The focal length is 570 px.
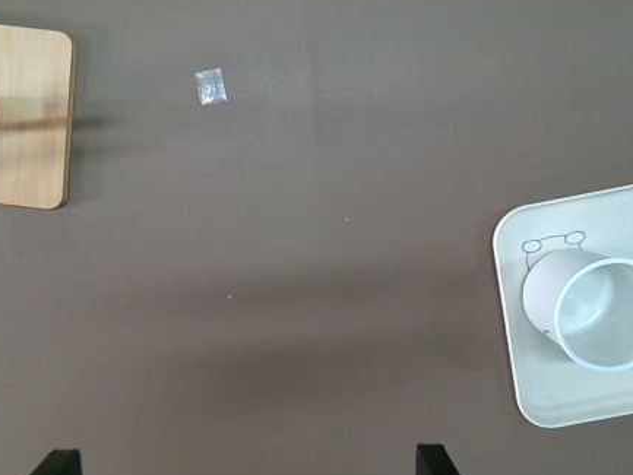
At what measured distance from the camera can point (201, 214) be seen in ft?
1.734

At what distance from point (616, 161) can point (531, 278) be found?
0.133m

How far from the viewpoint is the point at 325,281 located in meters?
0.540

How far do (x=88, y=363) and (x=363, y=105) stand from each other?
0.361 m

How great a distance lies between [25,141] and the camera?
1.665 feet

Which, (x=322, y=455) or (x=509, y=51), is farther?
(x=322, y=455)

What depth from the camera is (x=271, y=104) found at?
0.518m

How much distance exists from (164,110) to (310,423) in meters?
0.331

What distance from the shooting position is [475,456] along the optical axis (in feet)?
1.859

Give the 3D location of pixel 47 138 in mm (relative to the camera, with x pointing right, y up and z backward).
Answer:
(-247, 91, -508)

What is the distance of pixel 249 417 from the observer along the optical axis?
0.554m

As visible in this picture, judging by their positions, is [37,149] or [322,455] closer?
[37,149]

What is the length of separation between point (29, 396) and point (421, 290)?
1.311 feet

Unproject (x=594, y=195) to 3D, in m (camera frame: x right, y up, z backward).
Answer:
(0.257, 0.039, -0.536)

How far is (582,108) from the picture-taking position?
0.529m

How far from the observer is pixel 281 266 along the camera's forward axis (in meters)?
0.537

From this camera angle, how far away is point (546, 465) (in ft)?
1.871

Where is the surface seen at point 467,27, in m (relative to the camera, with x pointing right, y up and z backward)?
(0.134, 0.189, -0.516)

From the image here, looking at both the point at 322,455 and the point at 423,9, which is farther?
the point at 322,455

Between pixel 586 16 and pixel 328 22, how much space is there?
231mm

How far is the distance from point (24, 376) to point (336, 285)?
32.2cm
